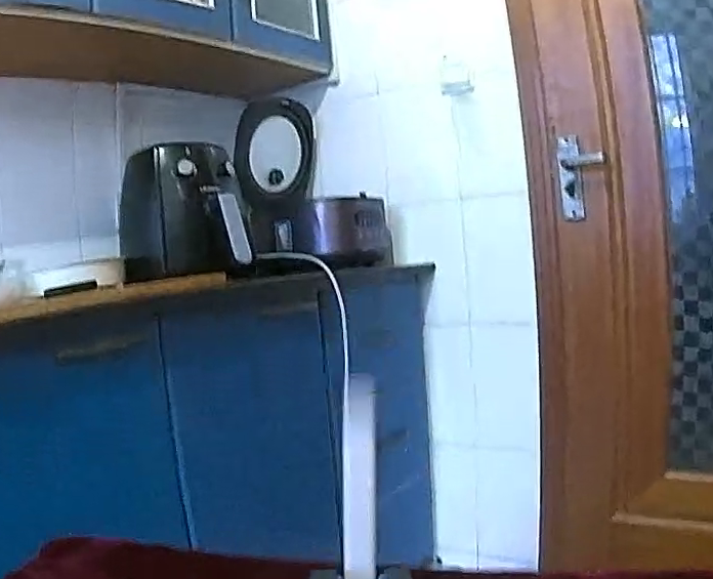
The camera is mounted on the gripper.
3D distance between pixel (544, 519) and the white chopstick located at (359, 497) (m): 1.4
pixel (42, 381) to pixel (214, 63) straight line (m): 0.9
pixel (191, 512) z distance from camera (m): 0.9
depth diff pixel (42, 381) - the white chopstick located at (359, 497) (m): 0.6
